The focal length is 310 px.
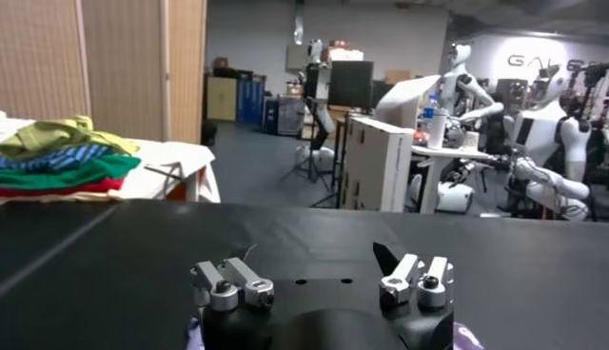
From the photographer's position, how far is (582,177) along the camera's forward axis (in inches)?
68.74

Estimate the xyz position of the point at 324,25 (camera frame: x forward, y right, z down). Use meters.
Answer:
(6.893, 0.443, -3.338)

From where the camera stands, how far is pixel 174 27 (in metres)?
1.972

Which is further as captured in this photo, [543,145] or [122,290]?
[543,145]

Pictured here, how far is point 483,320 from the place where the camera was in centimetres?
37.0

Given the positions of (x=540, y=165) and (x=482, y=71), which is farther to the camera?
(x=482, y=71)

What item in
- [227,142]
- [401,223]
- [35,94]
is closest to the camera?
[401,223]

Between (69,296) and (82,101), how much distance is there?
2.071m

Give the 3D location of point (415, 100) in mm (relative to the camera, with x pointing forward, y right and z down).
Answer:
(2411, 854, -585)

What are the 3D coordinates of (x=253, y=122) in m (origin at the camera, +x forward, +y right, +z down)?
(7.640, -1.255, -1.314)

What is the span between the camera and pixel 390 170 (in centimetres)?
138.3

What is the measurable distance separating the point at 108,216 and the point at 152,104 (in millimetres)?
1651

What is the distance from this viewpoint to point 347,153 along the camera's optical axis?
6.614 ft

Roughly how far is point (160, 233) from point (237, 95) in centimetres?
741.8

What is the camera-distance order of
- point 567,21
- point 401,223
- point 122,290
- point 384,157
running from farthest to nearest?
1. point 567,21
2. point 384,157
3. point 401,223
4. point 122,290

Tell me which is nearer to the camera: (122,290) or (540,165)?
(122,290)

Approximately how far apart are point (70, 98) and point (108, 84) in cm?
23.4

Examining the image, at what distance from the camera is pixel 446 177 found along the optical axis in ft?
7.612

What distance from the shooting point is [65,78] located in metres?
1.879

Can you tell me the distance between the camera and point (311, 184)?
3.472m

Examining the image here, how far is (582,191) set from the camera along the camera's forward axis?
5.480ft

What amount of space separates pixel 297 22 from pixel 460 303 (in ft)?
24.383

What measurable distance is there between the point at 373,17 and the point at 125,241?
7432 mm
